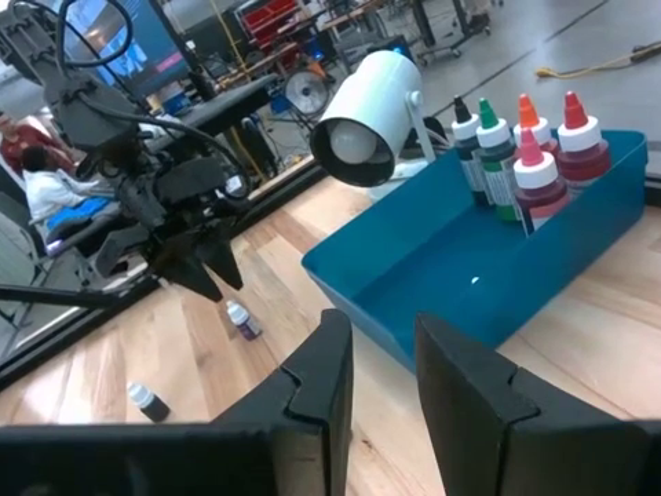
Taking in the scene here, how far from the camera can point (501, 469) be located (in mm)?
60

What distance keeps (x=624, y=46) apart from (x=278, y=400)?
3.613 m

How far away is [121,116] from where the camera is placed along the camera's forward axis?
40.3 centimetres

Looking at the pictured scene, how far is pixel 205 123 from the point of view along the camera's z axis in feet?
4.220

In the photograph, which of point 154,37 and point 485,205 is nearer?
point 485,205

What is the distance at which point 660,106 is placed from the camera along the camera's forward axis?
214.8 cm

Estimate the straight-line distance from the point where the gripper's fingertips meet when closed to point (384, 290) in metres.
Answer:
0.335

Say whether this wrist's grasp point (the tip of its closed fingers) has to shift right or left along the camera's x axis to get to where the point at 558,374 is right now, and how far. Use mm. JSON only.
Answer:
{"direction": "right", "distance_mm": 133}

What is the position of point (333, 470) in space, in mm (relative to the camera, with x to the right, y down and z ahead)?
(1, 34, 68)

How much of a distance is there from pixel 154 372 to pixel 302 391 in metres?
0.512

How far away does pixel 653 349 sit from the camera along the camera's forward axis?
26.4cm

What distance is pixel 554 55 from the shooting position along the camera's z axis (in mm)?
3249

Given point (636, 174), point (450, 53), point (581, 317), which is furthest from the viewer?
point (450, 53)

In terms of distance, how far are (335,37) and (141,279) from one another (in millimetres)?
4162

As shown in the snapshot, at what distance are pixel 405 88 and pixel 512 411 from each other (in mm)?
536

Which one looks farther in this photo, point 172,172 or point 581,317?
point 172,172

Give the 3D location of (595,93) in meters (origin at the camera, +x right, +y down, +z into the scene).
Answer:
(1.545, -0.902, 2.557)

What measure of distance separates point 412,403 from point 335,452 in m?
0.265

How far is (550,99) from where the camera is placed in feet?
8.829

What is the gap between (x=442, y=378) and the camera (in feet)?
0.270

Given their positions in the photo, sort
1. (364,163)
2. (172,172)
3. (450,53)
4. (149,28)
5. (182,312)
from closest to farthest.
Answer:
(172,172) < (364,163) < (182,312) < (149,28) < (450,53)

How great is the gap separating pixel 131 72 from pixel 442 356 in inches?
52.69

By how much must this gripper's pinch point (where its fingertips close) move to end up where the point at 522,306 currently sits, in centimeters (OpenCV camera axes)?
(12.6, 2.3, 20.9)

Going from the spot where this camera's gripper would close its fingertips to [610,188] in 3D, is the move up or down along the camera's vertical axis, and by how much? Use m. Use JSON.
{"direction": "up", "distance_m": 0.063}

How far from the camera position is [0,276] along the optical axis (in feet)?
13.231

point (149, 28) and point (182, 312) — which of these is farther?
point (149, 28)

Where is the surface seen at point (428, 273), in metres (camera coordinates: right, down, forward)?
(0.095, 0.025, 0.430)
